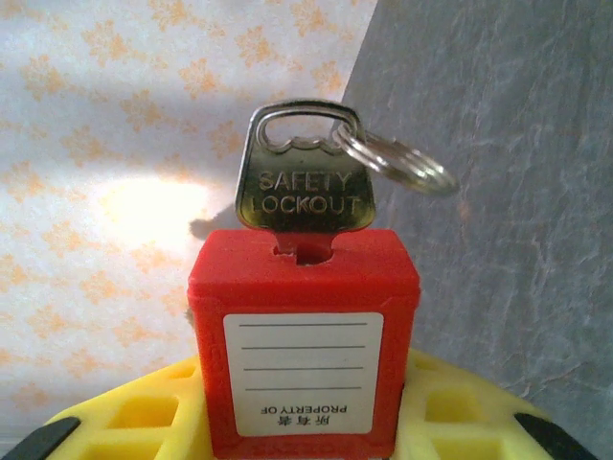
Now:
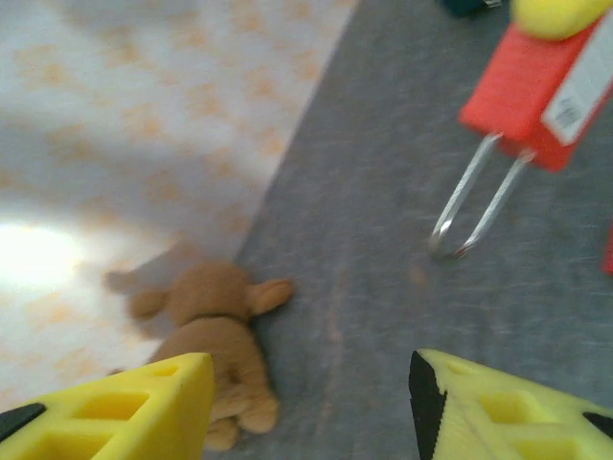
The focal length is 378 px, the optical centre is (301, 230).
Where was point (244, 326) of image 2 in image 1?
hidden
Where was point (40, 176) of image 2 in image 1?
[124, 142]
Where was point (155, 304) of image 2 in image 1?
hidden
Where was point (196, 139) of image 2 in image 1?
[253, 86]
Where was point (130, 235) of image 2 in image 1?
[206, 186]
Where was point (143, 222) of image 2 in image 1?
[215, 174]
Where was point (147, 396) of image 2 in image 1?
on the gripper
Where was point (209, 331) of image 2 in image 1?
hidden
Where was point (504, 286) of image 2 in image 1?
[556, 218]
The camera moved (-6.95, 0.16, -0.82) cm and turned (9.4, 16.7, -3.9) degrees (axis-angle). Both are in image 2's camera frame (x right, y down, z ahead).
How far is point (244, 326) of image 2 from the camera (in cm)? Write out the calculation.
Match in image 1: hidden, so can't triangulate
Depth by eye ≈ 49.2 cm
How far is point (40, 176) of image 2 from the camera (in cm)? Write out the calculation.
Match in image 1: (124, 142)
Lens distortion: small
Corrected for the turn = (124, 142) rotated by (-9.4, -16.7, 3.9) degrees = (-22, 177)
Shift in x = -22 − 40 = -62 px
Pixels from centre = -22 − 301 = -323 px
Depth = (focal length × move right − pixels from centre × move ahead) / shift = (378 × (-6.95) − (-323) × (-0.82)) / (-62) = (-2627.1 − 264.86) / (-62) = -2891.96 / (-62) = 46.6 cm
